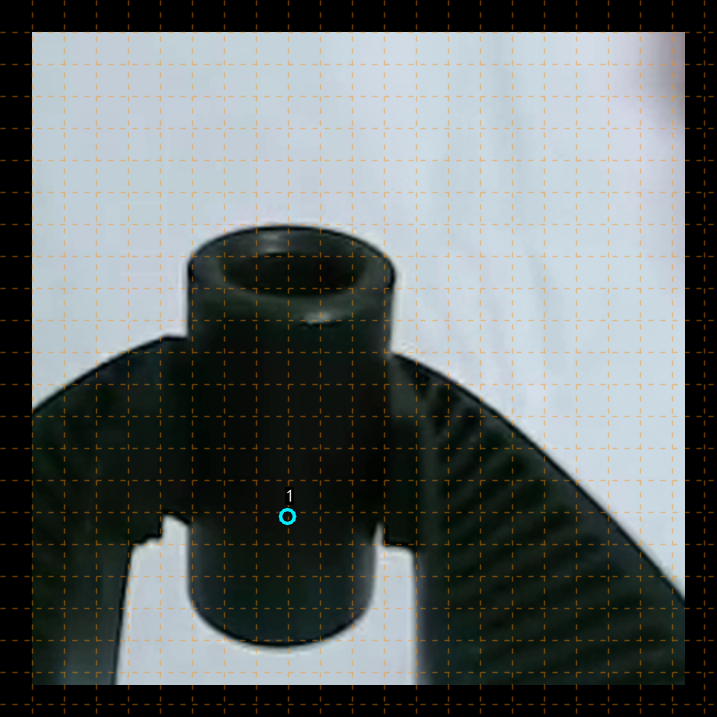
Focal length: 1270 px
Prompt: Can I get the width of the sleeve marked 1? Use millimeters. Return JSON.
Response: {"estimate_mm": 21}

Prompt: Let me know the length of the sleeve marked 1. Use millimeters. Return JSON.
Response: {"estimate_mm": 46}

